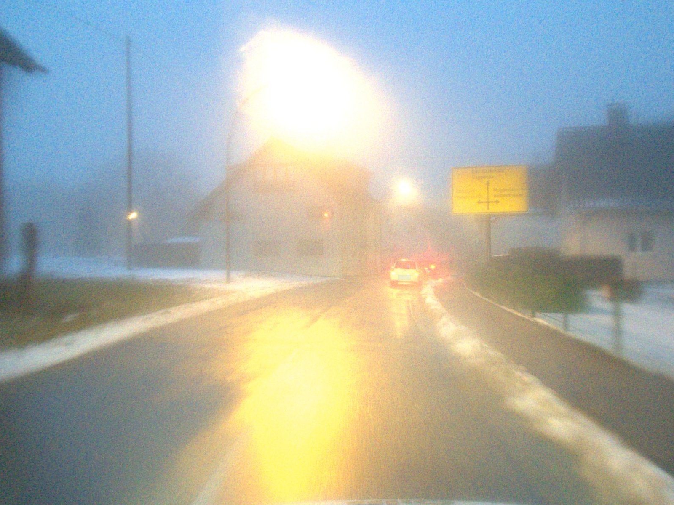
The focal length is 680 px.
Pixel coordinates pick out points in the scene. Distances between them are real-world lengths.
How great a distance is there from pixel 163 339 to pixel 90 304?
5.41 meters

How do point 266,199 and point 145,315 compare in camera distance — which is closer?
point 145,315

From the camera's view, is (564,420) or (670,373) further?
(670,373)

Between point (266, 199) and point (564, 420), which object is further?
point (266, 199)

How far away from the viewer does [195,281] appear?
26.1 meters

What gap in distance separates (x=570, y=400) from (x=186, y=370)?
15.6ft

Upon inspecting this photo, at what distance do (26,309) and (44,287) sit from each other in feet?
10.7

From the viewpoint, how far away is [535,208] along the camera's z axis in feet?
80.3

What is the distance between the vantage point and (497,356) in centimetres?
937

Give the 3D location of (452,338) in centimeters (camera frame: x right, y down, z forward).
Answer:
(215, 151, 1256)

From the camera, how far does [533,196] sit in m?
24.5

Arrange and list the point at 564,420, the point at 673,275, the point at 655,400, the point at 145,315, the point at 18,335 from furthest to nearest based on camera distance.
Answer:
1. the point at 673,275
2. the point at 145,315
3. the point at 18,335
4. the point at 655,400
5. the point at 564,420

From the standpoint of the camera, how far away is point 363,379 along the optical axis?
8255mm

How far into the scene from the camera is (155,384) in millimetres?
7900

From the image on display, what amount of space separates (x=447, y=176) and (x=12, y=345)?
712 inches

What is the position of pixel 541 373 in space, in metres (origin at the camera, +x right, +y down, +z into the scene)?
(2.44, 1.38, 8.02)

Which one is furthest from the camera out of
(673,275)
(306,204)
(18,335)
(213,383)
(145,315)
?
(306,204)

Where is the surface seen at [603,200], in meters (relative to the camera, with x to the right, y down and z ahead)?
(13.91, -2.57, 34.91)

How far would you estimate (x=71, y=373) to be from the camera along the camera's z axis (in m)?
8.48

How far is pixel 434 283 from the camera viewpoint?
25.3 metres

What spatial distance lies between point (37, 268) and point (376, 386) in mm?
9999

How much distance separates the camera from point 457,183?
992 inches

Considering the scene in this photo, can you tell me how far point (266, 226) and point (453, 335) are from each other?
133 ft
